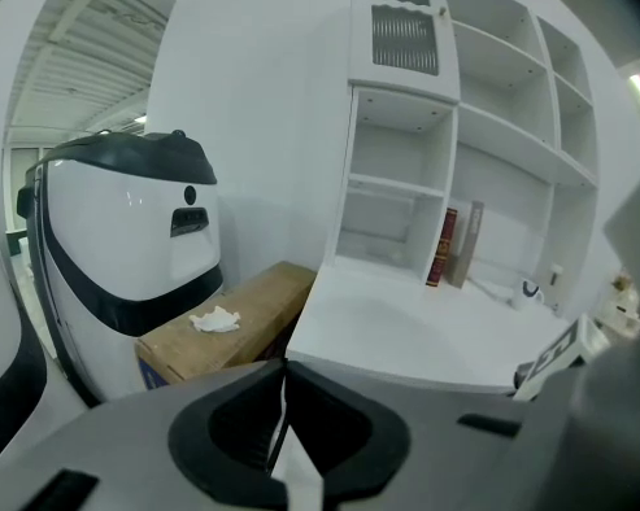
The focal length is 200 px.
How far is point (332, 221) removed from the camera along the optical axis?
55.0cm

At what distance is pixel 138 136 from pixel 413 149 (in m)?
0.857

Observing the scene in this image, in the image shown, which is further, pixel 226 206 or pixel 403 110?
pixel 226 206

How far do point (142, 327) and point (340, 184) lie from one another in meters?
0.630

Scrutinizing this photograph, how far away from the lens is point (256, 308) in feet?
1.412

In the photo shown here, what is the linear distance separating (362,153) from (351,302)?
58.7 cm

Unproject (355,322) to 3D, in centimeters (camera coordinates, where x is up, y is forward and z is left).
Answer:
(-10.8, 31.1, -5.9)

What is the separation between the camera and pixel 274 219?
830mm

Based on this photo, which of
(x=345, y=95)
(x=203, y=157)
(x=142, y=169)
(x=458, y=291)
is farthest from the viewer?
(x=345, y=95)

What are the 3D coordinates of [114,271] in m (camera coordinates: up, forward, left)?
(-0.031, 0.279, 0.434)

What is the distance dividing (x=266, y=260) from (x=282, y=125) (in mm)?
599

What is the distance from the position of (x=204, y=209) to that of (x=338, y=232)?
0.424 metres

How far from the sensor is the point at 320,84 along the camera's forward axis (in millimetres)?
667

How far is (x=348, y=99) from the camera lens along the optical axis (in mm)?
458

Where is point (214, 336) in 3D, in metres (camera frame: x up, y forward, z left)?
(-0.148, 0.303, 0.186)

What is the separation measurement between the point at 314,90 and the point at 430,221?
668mm

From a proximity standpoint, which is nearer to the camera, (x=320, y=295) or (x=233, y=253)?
(x=320, y=295)

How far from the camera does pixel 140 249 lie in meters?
0.324

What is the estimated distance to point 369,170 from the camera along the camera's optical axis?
0.718m

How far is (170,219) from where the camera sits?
397mm

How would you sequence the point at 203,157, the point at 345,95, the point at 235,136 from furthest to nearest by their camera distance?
the point at 235,136, the point at 345,95, the point at 203,157

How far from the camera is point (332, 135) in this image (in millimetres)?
716

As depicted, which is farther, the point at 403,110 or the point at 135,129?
the point at 135,129
